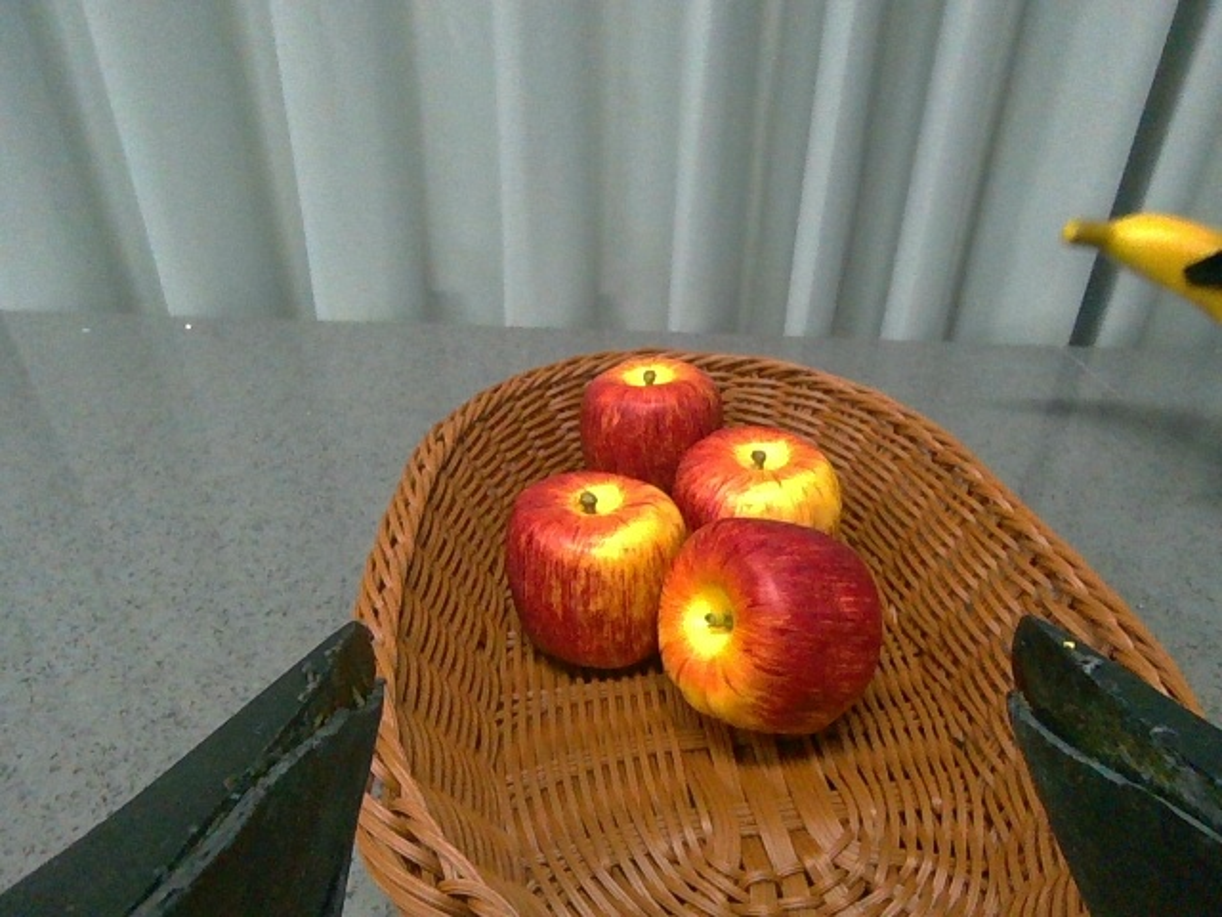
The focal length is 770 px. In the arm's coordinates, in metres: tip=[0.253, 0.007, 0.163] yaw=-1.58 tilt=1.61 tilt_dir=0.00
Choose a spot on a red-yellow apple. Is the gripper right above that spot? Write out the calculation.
Red-yellow apple: pixel (770, 612)
Spot straight below the gripper: below the picture
Offset right in the picture ≈ 0.039 m
Offset up in the picture ≈ 0.096 m
Picture right, in the arm's axes = (cos(yaw), sin(yaw)) = (cos(-1.58), sin(-1.58)) = (-0.009, -1.000)
Picture up, in the arm's axes = (-sin(yaw), cos(yaw)) = (1.000, -0.009)
Move = offset right * picture right + offset up * picture up = 0.039 * (-0.009, -1.000) + 0.096 * (1.000, -0.009) = (0.096, -0.040) m
Target = tip + move = (0.253, 0.007) + (0.096, -0.040) = (0.349, -0.033) m
Distance to move = sqrt(0.096^2 + (-0.040)^2) = 0.104 m
Lined up (within 0.02 m)? 0.104 >= 0.02, so no
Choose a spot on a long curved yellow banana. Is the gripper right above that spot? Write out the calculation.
Long curved yellow banana: pixel (1177, 258)
Spot straight below the gripper: below the picture
Offset right in the picture ≈ 0.268 m
Offset up in the picture ≈ 0.296 m
Picture right, in the arm's axes = (cos(yaw), sin(yaw)) = (cos(-1.58), sin(-1.58)) = (-0.009, -1.000)
Picture up, in the arm's axes = (-sin(yaw), cos(yaw)) = (1.000, -0.009)
Move = offset right * picture right + offset up * picture up = 0.268 * (-0.009, -1.000) + 0.296 * (1.000, -0.009) = (0.294, -0.271) m
Target = tip + move = (0.253, 0.007) + (0.294, -0.271) = (0.547, -0.264) m
Distance to move = sqrt(0.294^2 + (-0.271)^2) = 0.400 m
Lined up (within 0.02 m)? 0.400 >= 0.02, so no
